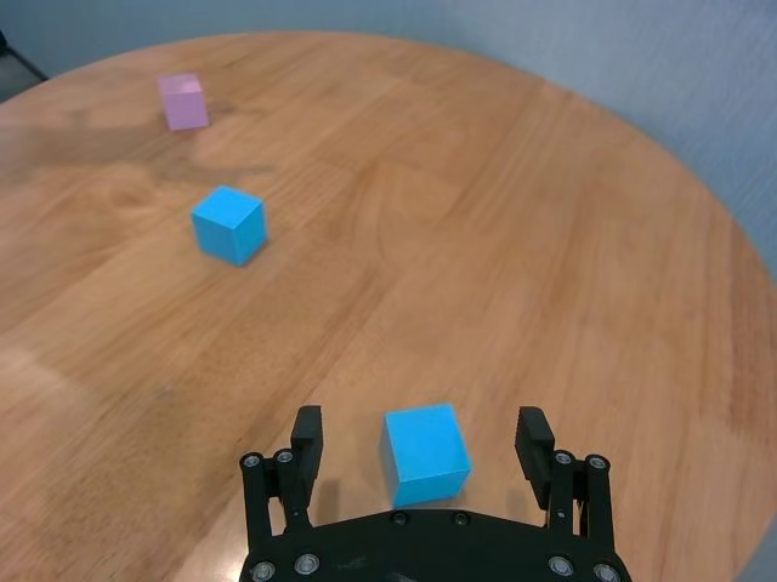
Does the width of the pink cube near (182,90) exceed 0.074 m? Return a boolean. False
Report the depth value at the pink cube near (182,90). Roughly 361 mm.
